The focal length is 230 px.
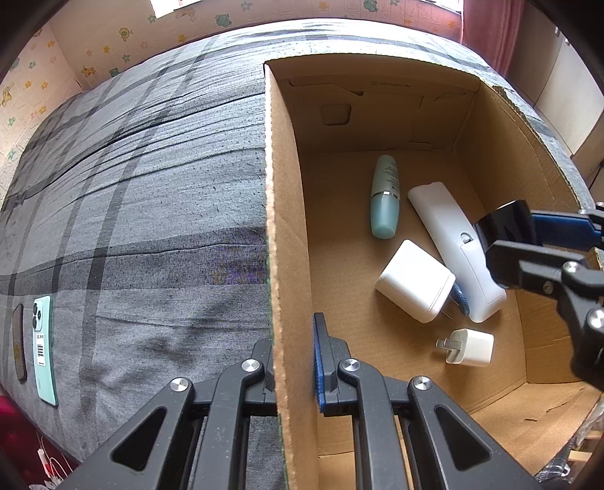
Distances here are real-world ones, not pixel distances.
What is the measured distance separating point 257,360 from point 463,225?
19.6 cm

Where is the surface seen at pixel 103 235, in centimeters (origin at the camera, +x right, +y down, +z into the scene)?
(-24.8, -3.2, 21.9)

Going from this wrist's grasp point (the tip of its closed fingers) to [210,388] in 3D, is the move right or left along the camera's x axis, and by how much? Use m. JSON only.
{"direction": "left", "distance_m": 0.031}

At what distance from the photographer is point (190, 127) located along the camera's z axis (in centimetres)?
28.2

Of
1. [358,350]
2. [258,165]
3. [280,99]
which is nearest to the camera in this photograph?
[280,99]

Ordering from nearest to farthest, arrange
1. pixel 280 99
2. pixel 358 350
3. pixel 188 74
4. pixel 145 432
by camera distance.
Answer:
1. pixel 145 432
2. pixel 280 99
3. pixel 358 350
4. pixel 188 74

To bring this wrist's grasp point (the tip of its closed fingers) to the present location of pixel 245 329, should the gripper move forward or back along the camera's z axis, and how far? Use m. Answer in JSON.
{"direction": "forward", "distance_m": 0.041}

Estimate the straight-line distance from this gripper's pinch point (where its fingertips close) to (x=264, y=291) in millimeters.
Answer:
59

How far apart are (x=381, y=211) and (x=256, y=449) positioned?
0.212 metres

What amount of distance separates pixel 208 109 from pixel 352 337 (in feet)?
1.250

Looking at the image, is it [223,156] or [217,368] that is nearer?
[217,368]

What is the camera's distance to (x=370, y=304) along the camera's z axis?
0.170 m

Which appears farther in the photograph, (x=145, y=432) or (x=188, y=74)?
(x=188, y=74)

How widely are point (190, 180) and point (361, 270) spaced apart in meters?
0.209

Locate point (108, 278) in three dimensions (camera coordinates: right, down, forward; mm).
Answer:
(-211, 21, 196)

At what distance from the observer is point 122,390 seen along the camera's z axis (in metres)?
0.149

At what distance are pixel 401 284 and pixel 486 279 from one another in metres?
0.084

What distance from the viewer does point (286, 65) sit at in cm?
13.8

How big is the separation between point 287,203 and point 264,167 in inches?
6.32

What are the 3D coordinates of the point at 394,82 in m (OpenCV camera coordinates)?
(0.088, -0.163, 0.152)

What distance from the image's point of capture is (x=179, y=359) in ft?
0.535

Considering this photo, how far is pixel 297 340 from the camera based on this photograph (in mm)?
76

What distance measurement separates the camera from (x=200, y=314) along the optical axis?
17.8 centimetres

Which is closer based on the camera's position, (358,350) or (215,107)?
(358,350)

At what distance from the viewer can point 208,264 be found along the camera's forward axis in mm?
195

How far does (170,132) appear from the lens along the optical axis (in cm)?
28.6

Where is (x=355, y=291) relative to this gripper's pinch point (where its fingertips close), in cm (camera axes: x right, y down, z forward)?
(4.4, -1.1, 4.5)
